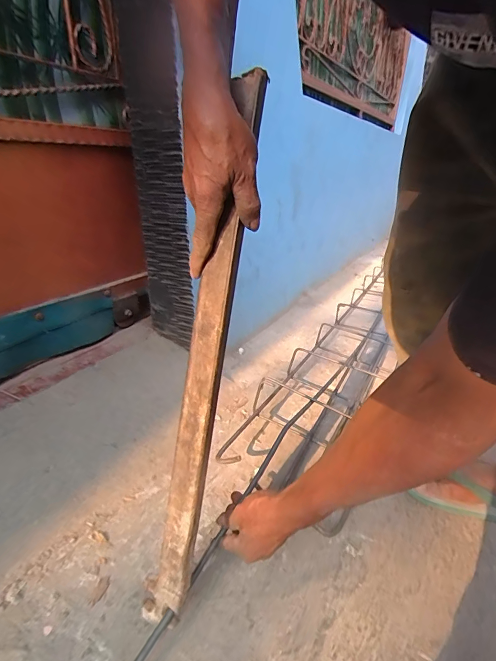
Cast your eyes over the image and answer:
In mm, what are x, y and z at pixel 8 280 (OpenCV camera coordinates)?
(-692, -143, 1095)

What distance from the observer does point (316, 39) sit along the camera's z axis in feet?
4.943

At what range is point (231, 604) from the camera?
49.5cm

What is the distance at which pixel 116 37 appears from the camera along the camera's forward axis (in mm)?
899

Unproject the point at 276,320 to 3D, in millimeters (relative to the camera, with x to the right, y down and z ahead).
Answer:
(107, -38, 1419)

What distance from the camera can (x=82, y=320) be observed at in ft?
3.028

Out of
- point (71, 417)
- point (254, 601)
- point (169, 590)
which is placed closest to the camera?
point (169, 590)

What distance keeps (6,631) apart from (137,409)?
396mm

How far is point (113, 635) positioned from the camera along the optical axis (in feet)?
1.476

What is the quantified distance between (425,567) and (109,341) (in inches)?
32.39

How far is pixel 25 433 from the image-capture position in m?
0.675

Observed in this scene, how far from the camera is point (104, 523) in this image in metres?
0.589

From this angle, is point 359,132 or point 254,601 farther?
point 359,132

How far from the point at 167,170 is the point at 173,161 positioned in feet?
0.080

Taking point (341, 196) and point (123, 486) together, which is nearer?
point (123, 486)

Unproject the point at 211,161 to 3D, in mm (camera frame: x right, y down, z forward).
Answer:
(-32, -149, 335)

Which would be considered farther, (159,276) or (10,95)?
(159,276)

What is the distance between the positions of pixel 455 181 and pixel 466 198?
2.2 cm

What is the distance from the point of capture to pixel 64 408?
0.748 metres

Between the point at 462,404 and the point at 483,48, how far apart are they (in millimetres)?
214

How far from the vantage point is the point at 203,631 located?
46.4 centimetres

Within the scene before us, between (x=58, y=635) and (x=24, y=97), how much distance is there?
3.011ft

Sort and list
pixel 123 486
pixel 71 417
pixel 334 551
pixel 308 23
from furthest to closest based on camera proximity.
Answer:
pixel 308 23 → pixel 71 417 → pixel 123 486 → pixel 334 551
